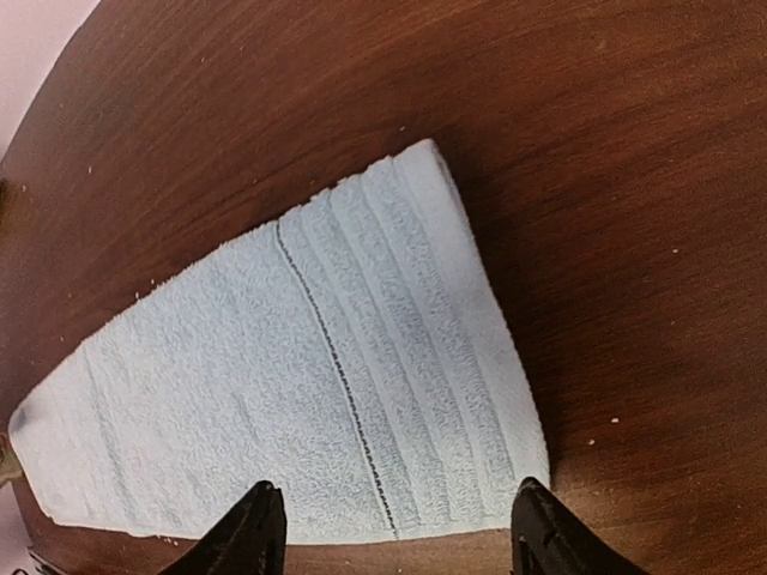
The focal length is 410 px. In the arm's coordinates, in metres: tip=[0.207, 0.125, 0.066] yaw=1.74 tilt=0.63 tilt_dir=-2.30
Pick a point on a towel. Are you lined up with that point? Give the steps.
Towel: pixel (331, 358)
Going straight down, the gripper lands at: (457, 440)
Error right in the picture: about -0.055 m
Error up in the picture: about 0.030 m
Picture right, in the arm's axes = (cos(yaw), sin(yaw)) = (cos(1.74), sin(1.74)) = (-0.168, 0.986)
Picture up, in the arm's axes = (-sin(yaw), cos(yaw)) = (-0.986, -0.168)
Move = error right * picture right + error up * picture up = -0.055 * (-0.168, 0.986) + 0.030 * (-0.986, -0.168) = (-0.020, -0.059) m
Goal = tip + move = (0.207, 0.125) + (-0.020, -0.059) = (0.187, 0.066) m
Length of the move = sqrt((-0.020)^2 + (-0.059)^2) = 0.062 m
Lined up (within 0.02 m)? 0.062 >= 0.02, so no
